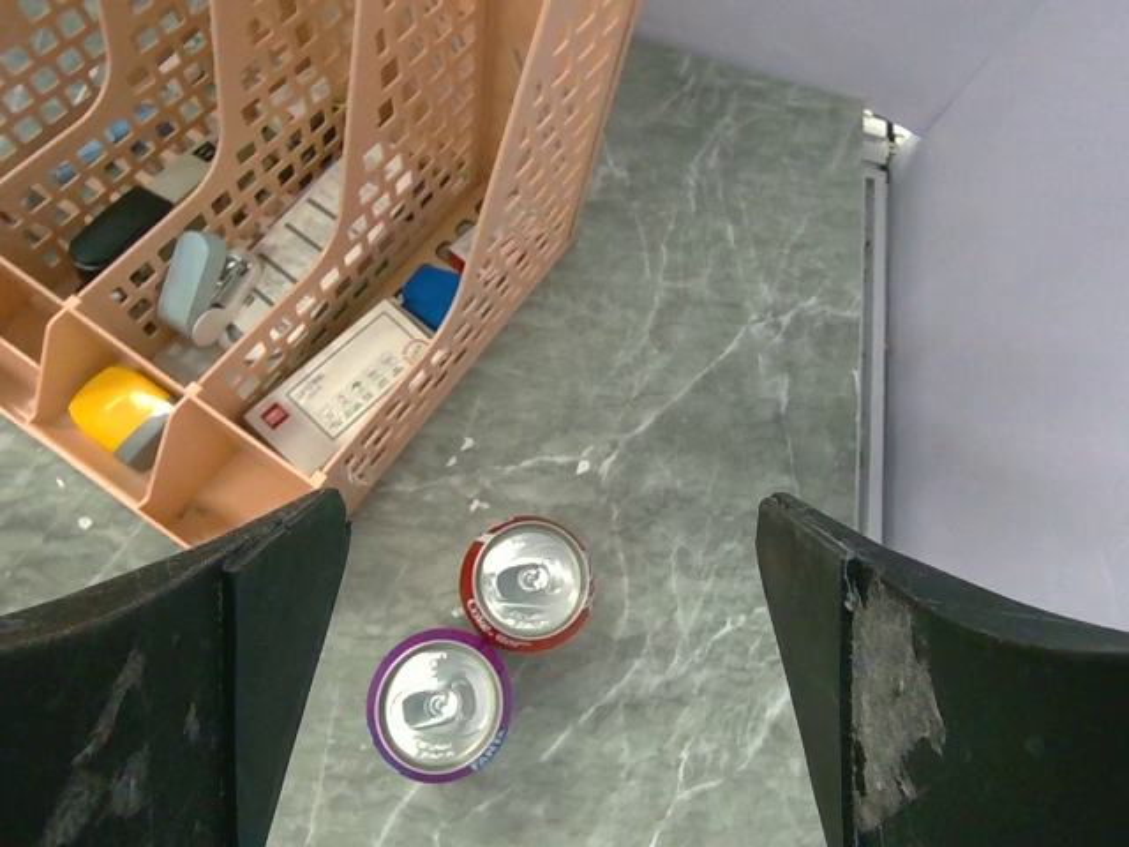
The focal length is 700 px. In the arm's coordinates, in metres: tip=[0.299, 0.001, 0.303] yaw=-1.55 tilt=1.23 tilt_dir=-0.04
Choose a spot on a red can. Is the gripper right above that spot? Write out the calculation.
Red can: pixel (526, 586)
Spot straight below the gripper: (512, 586)
Offset right in the image ≈ 0.007 m
Offset up in the image ≈ 0.001 m
Image right, in the arm's axes = (cos(yaw), sin(yaw)) = (cos(-1.55), sin(-1.55)) = (0.021, -1.000)
Image up, in the arm's axes = (-sin(yaw), cos(yaw)) = (1.000, 0.021)
Move = offset right × image right + offset up × image up = 0.007 × (0.021, -1.000) + 0.001 × (1.000, 0.021) = (0.001, -0.007) m
Goal = tip + move = (0.299, 0.001) + (0.001, -0.007) = (0.300, -0.006) m
Length of the move = √(0.001² + (-0.007)²) = 0.007 m
Lined up (within 0.02 m)? 0.007 < 0.02, so yes
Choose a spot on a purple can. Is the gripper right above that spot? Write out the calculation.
Purple can: pixel (441, 692)
Spot straight below the gripper: (512, 586)
Offset right in the image ≈ -0.029 m
Offset up in the image ≈ -0.045 m
Image right, in the arm's axes = (cos(yaw), sin(yaw)) = (cos(-1.55), sin(-1.55)) = (0.021, -1.000)
Image up, in the arm's axes = (-sin(yaw), cos(yaw)) = (1.000, 0.021)
Move = offset right × image right + offset up × image up = -0.029 × (0.021, -1.000) + (-0.045) × (1.000, 0.021) = (-0.046, 0.028) m
Goal = tip + move = (0.299, 0.001) + (-0.046, 0.028) = (0.253, 0.029) m
Length of the move = √((-0.046)² + 0.028²) = 0.054 m
Lined up (within 0.02 m)? 0.054 ≥ 0.02, so no
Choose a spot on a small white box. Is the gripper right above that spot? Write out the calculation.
Small white box: pixel (311, 415)
Spot straight below the gripper: (512, 586)
Offset right in the image ≈ -0.116 m
Offset up in the image ≈ 0.102 m
Image right, in the arm's axes = (cos(yaw), sin(yaw)) = (cos(-1.55), sin(-1.55)) = (0.021, -1.000)
Image up, in the arm's axes = (-sin(yaw), cos(yaw)) = (1.000, 0.021)
Move = offset right × image right + offset up × image up = -0.116 × (0.021, -1.000) + 0.102 × (1.000, 0.021) = (0.100, 0.118) m
Goal = tip + move = (0.299, 0.001) + (0.100, 0.118) = (0.399, 0.119) m
Length of the move = √(0.100² + 0.118²) = 0.155 m
Lined up (within 0.02 m)? 0.155 ≥ 0.02, so no
